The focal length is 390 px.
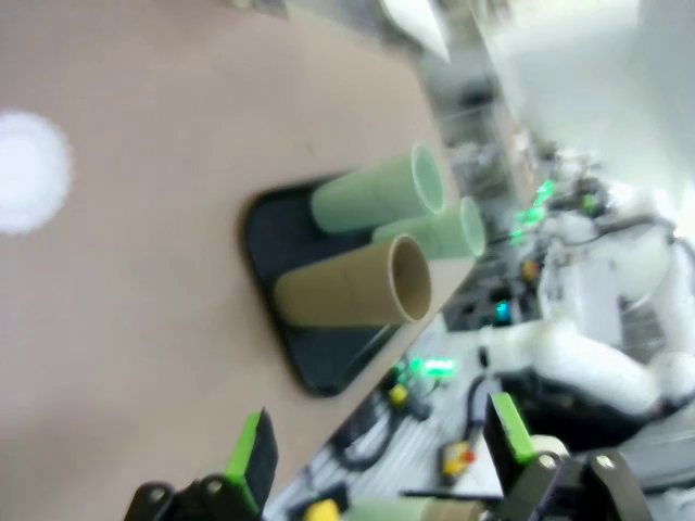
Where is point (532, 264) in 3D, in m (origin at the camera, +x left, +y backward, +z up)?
(-1.151, -2.276, 0.019)

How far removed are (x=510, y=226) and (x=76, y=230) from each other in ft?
7.50

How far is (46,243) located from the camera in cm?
24.7

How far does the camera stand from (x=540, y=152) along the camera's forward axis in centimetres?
217.1

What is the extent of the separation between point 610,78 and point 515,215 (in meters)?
2.48

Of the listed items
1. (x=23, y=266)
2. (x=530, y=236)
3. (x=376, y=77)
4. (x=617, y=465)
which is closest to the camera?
(x=617, y=465)

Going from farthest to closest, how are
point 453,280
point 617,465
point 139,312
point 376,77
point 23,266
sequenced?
point 453,280 > point 376,77 > point 139,312 > point 23,266 > point 617,465

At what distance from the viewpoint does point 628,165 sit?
3.82 m

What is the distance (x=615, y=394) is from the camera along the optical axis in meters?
0.71

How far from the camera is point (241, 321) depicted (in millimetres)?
398

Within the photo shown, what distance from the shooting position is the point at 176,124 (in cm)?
36.3

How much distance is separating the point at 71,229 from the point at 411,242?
12.24 inches

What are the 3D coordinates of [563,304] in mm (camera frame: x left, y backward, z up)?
(-1310, -2153, -225)

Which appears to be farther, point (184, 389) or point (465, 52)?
point (465, 52)

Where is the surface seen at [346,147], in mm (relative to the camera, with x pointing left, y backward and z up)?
(0, -616, 193)

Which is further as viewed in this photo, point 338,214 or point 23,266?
point 338,214

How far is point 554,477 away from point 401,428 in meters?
0.85

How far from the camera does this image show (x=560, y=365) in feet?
2.46

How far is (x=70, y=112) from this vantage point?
0.877 ft

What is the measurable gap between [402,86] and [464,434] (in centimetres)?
97.1

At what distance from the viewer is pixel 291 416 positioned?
1.402 feet

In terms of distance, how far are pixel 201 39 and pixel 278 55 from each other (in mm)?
139

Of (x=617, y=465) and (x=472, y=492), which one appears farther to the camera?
(x=472, y=492)
